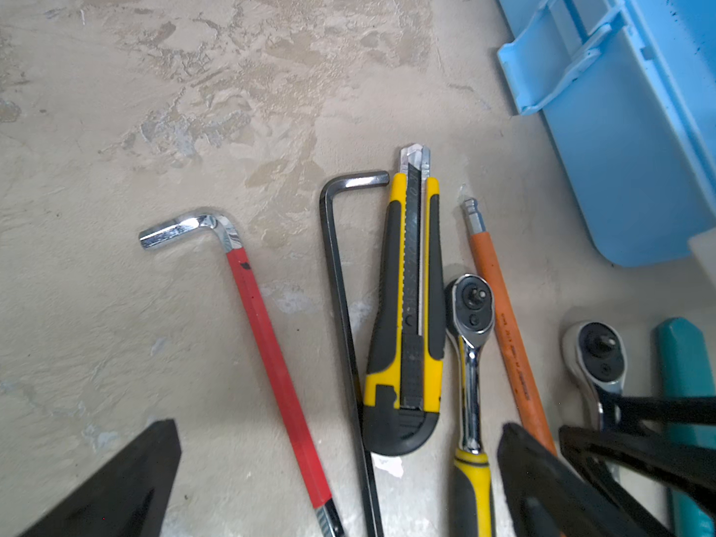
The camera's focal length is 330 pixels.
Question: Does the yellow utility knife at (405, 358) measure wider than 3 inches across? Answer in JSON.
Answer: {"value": false}

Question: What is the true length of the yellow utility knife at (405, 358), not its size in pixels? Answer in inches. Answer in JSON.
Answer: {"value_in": 6.4}

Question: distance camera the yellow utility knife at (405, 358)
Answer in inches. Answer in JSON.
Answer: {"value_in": 6.6}

